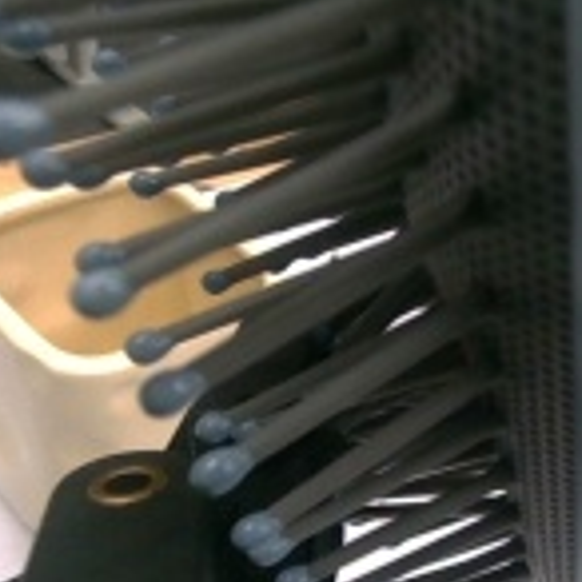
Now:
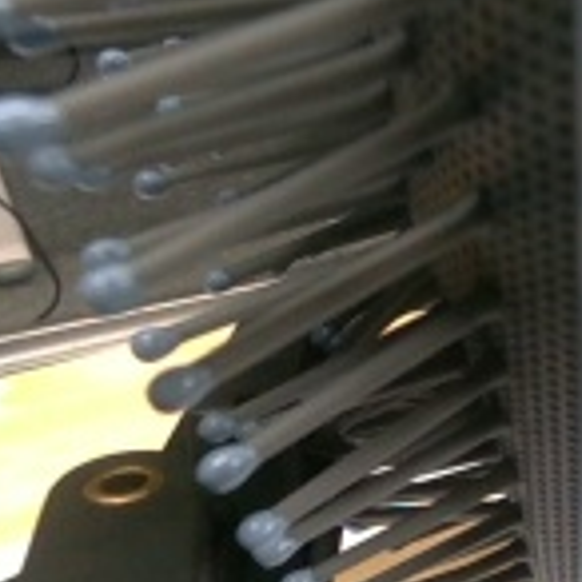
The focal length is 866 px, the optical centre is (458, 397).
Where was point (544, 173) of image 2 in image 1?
on the gripper
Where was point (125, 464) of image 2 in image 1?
on the gripper
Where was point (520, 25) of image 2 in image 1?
on the gripper
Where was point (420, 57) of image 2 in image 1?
on the gripper
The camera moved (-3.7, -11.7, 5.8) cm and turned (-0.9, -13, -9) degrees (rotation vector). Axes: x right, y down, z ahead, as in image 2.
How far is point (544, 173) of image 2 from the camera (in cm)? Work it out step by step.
Match in image 1: it moves with the camera, so can't triangulate
Depth by eye ~ 5.7 cm
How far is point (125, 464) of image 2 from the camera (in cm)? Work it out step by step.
Match in image 1: it moves with the camera, so can't triangulate
Depth by eye ~ 8.2 cm
